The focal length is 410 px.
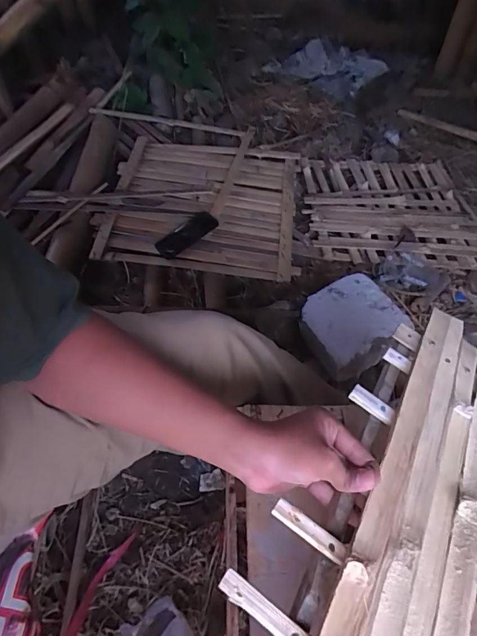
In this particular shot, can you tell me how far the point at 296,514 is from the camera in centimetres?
35.4

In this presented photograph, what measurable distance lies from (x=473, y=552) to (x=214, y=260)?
0.770 meters

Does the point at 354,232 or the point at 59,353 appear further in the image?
the point at 354,232

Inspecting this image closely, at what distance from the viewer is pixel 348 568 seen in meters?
0.326

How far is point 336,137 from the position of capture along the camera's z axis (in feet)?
4.863

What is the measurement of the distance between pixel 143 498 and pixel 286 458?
19.56 inches

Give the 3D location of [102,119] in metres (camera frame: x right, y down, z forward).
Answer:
(-0.400, -0.584, 1.198)

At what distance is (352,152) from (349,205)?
32.3cm

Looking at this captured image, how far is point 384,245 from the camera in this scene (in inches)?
44.76

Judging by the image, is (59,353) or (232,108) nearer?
(59,353)

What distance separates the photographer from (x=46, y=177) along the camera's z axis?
1.103m

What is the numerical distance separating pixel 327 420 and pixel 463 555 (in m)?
0.163

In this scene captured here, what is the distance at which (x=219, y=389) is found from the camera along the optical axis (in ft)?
1.485

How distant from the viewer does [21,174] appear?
1.033 metres

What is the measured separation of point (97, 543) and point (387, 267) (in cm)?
91.6

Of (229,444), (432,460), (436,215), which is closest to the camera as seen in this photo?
(229,444)

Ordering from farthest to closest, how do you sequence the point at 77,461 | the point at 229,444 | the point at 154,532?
the point at 154,532, the point at 77,461, the point at 229,444

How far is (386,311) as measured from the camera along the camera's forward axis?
867 mm

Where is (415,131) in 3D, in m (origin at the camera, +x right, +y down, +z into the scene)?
(0.694, -0.730, 1.602)

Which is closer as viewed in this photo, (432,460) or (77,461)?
(432,460)

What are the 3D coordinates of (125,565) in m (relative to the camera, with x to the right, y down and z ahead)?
(-0.189, 0.415, 0.683)

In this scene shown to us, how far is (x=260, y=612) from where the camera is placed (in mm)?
310

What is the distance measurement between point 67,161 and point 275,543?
1.109 metres
